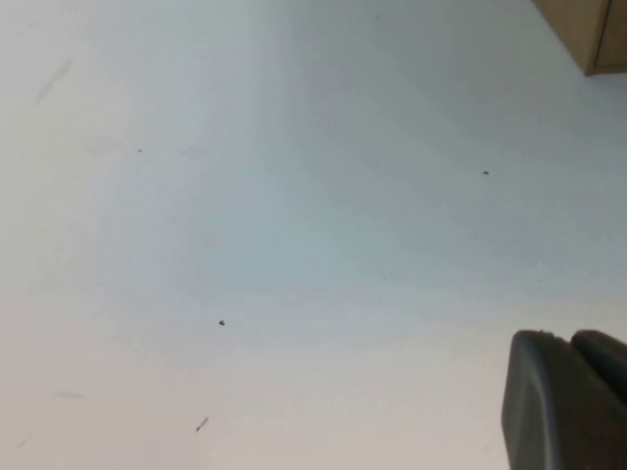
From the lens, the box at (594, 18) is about 16.0 inches away.
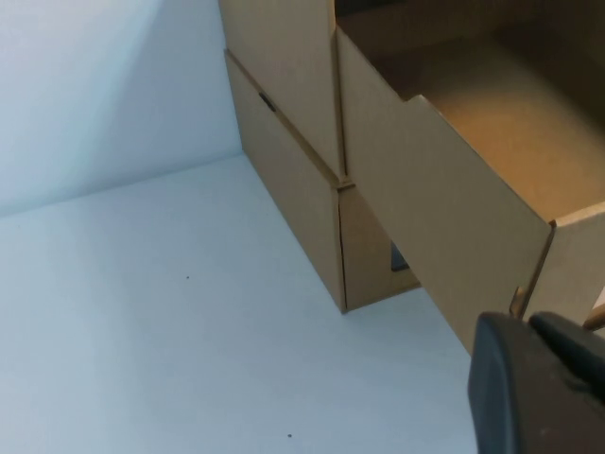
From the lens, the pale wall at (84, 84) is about 25.7 inches away.
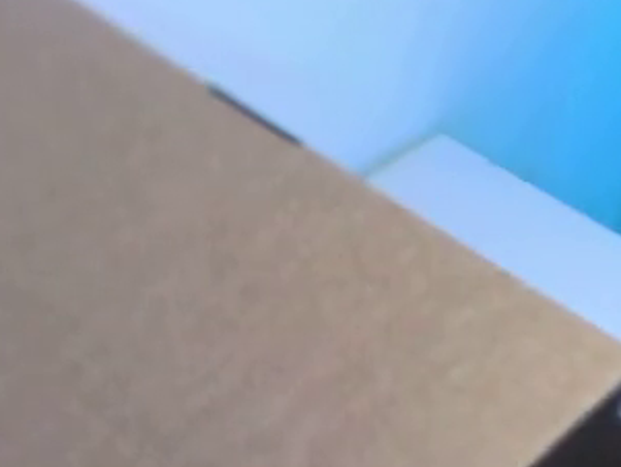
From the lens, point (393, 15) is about 33.9 inches away.
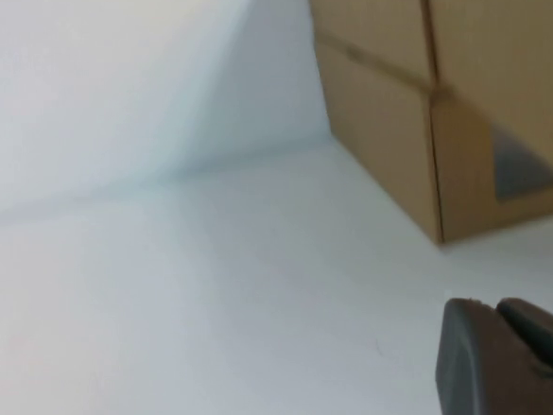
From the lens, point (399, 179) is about 20.9 inches away.
